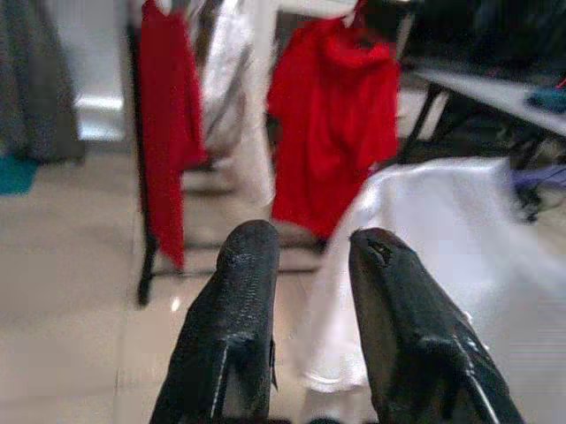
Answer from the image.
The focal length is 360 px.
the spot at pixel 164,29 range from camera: 72.3 centimeters
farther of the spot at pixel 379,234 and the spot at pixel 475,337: The spot at pixel 379,234
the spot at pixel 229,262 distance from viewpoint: 7.3 centimeters
